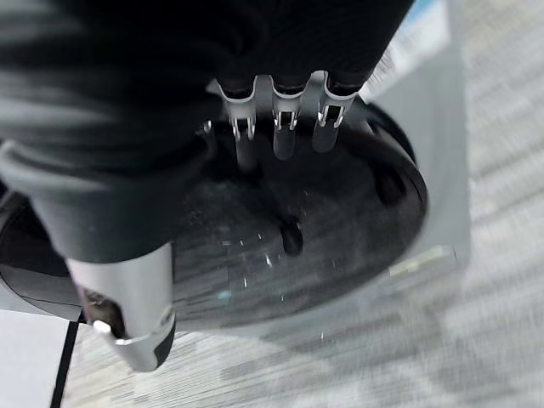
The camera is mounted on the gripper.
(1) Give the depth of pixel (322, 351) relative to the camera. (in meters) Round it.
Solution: approx. 0.66 m
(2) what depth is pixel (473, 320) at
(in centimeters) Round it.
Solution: approx. 52 cm
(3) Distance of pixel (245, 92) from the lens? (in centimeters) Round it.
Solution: approx. 11 cm
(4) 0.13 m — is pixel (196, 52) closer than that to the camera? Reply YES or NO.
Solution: YES
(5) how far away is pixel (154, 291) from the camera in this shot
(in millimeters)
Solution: approx. 77 mm
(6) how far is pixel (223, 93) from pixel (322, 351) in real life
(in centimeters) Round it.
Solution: approx. 70 cm
